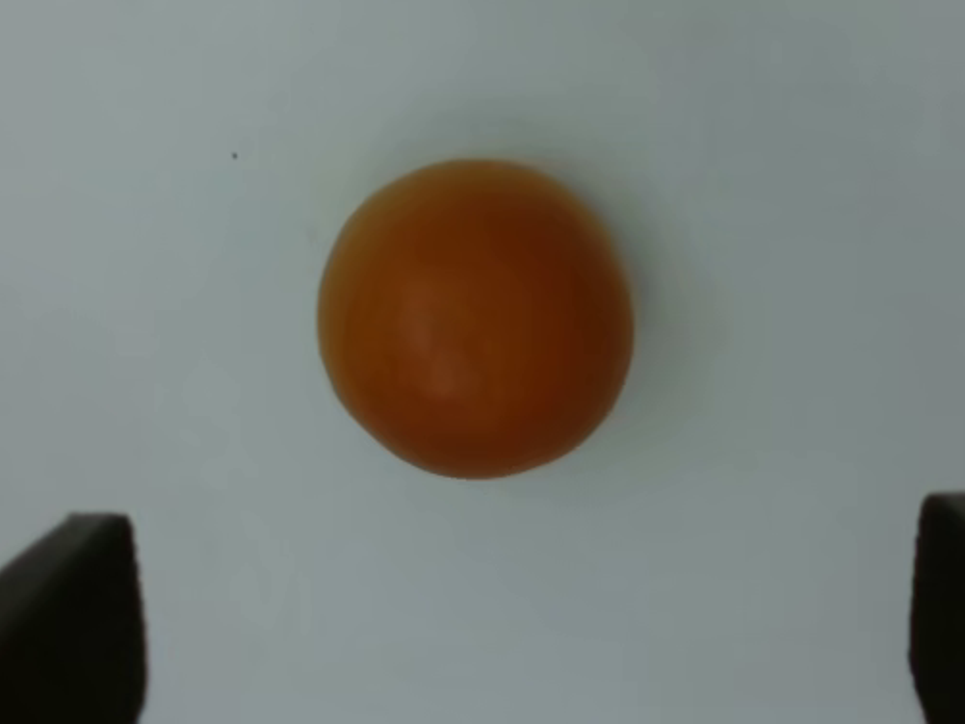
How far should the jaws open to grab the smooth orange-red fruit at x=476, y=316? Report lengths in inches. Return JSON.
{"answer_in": 3}
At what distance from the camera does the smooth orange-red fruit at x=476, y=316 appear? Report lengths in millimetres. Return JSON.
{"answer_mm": 224}
